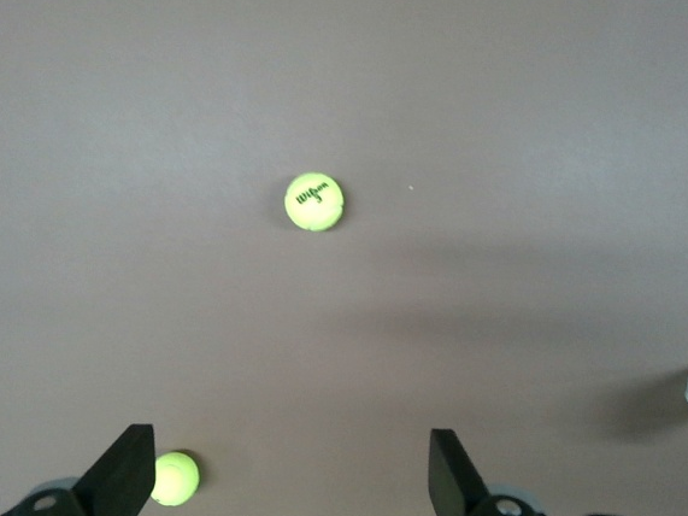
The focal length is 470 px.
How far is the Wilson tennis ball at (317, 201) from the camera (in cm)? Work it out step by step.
Actual size ≈ 6.8 cm
Endpoints: (284, 201), (342, 201)
Size in the image = 342 − 284 = 58 px
Depth = focal length × actual size ÷ size in the image = 470 × 6.8 ÷ 58 = 55.1 cm
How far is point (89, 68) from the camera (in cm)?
57.8
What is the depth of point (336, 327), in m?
0.626
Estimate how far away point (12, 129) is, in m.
0.593
